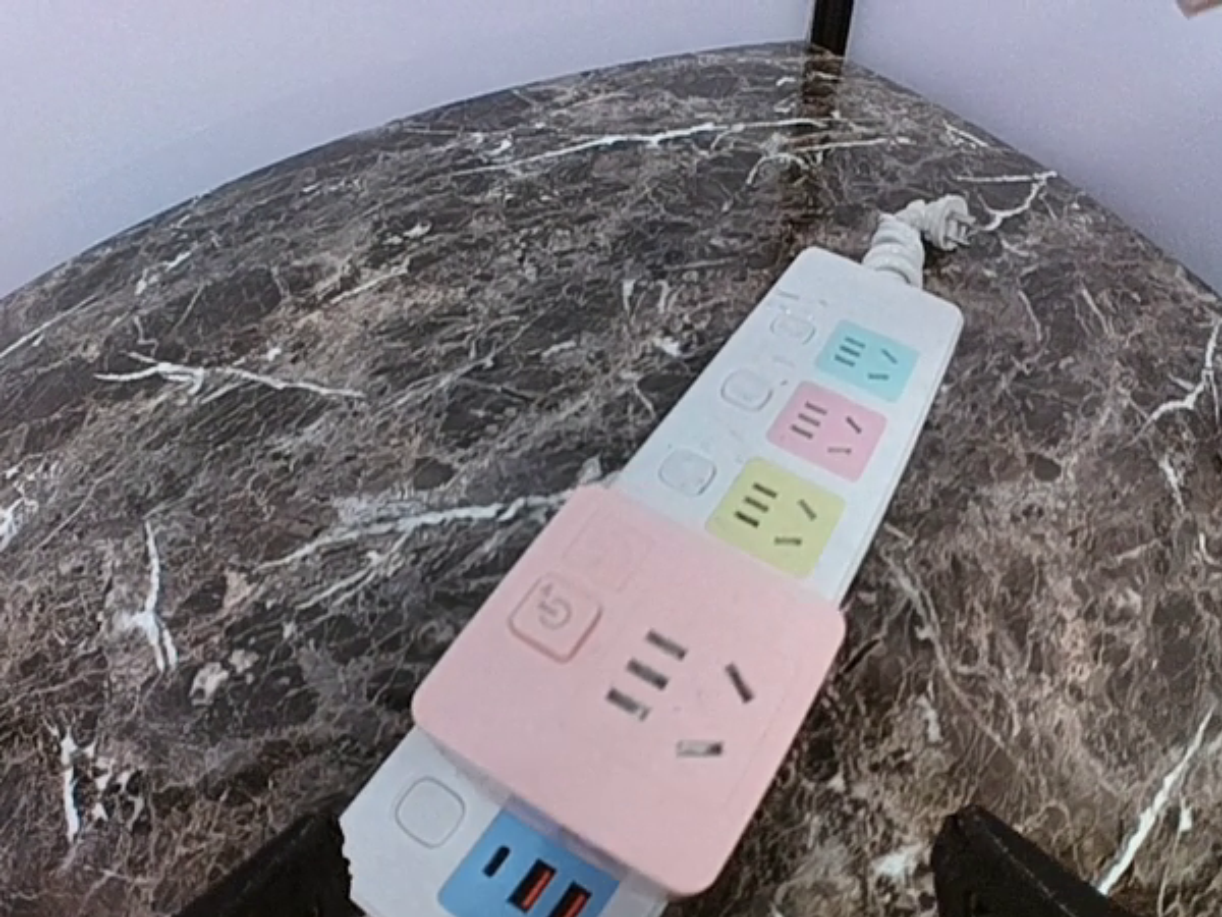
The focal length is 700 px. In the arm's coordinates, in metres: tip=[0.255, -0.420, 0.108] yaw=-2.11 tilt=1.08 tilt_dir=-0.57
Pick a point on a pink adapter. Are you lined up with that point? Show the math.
Pink adapter: at (632, 683)
Going straight down, the gripper lands at: (649, 867)
Offset right in the picture ≈ -0.002 m
Offset up in the picture ≈ 0.031 m
Picture right, in the arm's axes = (cos(yaw), sin(yaw)) = (cos(-2.11), sin(-2.11)) = (-0.513, -0.858)
Picture up, in the arm's axes = (-sin(yaw), cos(yaw)) = (0.858, -0.513)
Move = offset right × picture right + offset up × picture up = -0.002 × (-0.513, -0.858) + 0.031 × (0.858, -0.513) = (0.028, -0.014) m
Target = tip + move = (0.255, -0.420) + (0.028, -0.014) = (0.283, -0.434) m
Distance to move = √(0.028² + (-0.014)²) = 0.031 m
Lined up (within 0.02 m)? 0.031 ≥ 0.02, so no
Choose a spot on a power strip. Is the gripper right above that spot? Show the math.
Power strip: at (736, 433)
Going straight down, the gripper lands at: (649, 867)
Offset right in the picture ≈ 0.034 m
Offset up in the picture ≈ 0.140 m
Picture right, in the arm's axes = (cos(yaw), sin(yaw)) = (cos(-2.11), sin(-2.11)) = (-0.513, -0.858)
Picture up, in the arm's axes = (-sin(yaw), cos(yaw)) = (0.858, -0.513)
Move = offset right × picture right + offset up × picture up = 0.034 × (-0.513, -0.858) + 0.140 × (0.858, -0.513) = (0.103, -0.101) m
Target = tip + move = (0.255, -0.420) + (0.103, -0.101) = (0.358, -0.521) m
Distance to move = √(0.103² + (-0.101)²) = 0.144 m
Lined up (within 0.02 m)? 0.144 ≥ 0.02, so no
